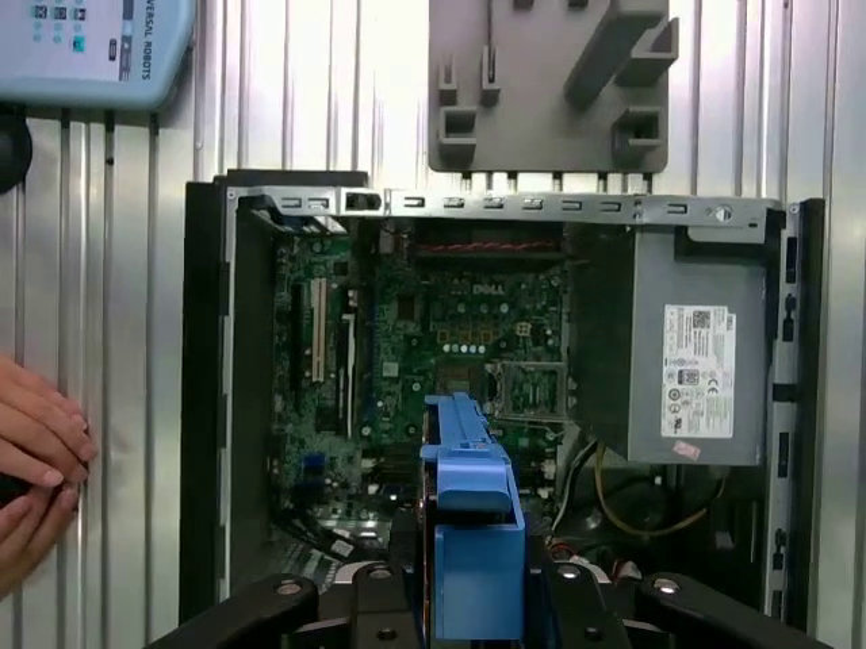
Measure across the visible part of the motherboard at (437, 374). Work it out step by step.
Real size ~ 24.4 cm
Edge pixels: (275, 369), (567, 378)
Apparent size = sqrt((567 - 275)**2 + (378 - 369)**2) = 292 px
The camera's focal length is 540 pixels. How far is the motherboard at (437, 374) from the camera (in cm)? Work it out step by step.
Depth = focal length * real size / apparent size = 540 * 24.4 / 292 = 45.1 cm
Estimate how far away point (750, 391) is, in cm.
31.4
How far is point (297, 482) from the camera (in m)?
0.455
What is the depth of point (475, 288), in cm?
45.5
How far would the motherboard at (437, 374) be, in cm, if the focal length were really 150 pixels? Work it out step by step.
Depth = focal length * real size / apparent size = 150 * 24.4 / 292 = 12.5 cm
